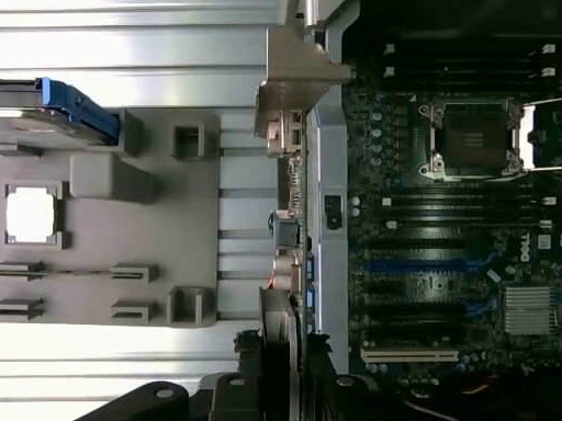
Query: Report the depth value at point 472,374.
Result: About 40 centimeters.
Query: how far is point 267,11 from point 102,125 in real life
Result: 20 centimeters or so.
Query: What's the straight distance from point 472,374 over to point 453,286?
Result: It comes to 8 centimeters.
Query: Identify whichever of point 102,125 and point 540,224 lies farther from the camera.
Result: Farther: point 540,224
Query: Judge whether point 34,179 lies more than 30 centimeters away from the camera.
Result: yes
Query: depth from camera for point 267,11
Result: Around 42 centimeters.
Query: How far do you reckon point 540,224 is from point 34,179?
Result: Around 47 centimeters.
